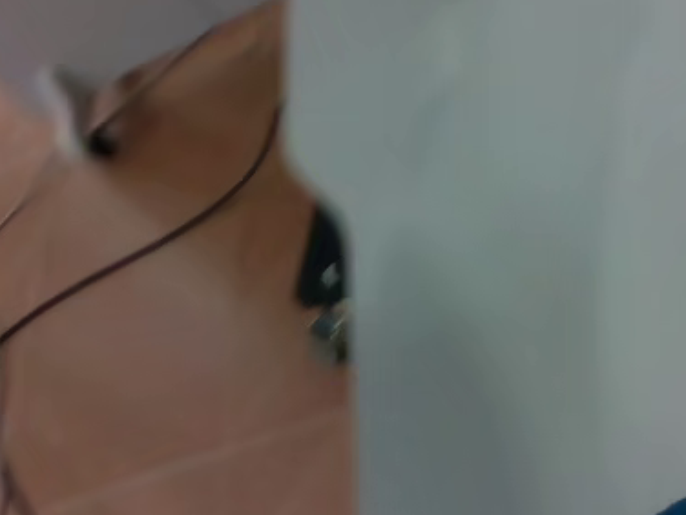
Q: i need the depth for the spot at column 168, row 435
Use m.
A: 1.33 meters
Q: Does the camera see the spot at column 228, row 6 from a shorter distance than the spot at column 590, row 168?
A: No
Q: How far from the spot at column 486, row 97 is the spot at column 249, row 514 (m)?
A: 0.94 meters
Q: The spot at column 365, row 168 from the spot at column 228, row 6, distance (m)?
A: 1.34 meters
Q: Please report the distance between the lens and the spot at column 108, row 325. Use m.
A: 1.50 meters
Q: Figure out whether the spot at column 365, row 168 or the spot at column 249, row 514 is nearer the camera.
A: The spot at column 365, row 168
